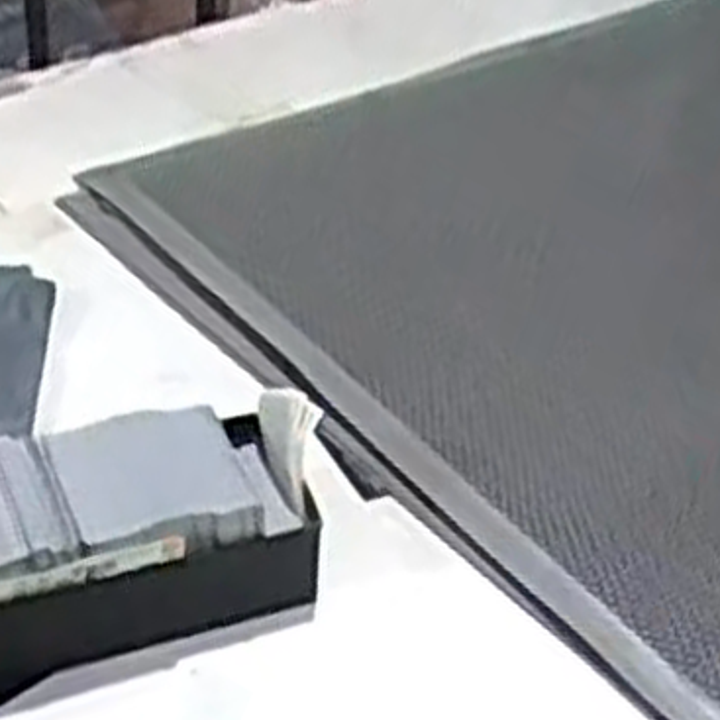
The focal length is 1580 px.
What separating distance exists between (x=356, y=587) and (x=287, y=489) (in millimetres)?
67

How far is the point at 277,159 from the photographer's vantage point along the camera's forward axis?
1235 mm

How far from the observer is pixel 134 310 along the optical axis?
108.4 centimetres

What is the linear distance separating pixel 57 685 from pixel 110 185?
472mm

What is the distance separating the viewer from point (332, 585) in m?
0.862

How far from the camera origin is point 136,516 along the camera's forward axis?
810 mm

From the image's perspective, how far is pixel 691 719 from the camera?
782mm

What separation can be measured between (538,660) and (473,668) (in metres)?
0.035

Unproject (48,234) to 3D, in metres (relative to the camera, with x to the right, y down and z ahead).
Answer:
(-0.220, -0.087, 1.133)

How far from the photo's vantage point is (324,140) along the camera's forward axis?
1.251 metres

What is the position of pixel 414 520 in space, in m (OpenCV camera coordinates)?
(0.032, 0.093, 0.907)

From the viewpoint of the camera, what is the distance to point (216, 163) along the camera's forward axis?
121.3 centimetres

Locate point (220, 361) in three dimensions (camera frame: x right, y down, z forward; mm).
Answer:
(-90, 2, 1024)

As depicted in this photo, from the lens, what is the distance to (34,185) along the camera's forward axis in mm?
1173

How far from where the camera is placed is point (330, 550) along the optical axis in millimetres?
882

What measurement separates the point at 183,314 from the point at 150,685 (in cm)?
32.5

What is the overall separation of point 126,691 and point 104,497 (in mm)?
100

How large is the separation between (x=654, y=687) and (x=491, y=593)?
112mm
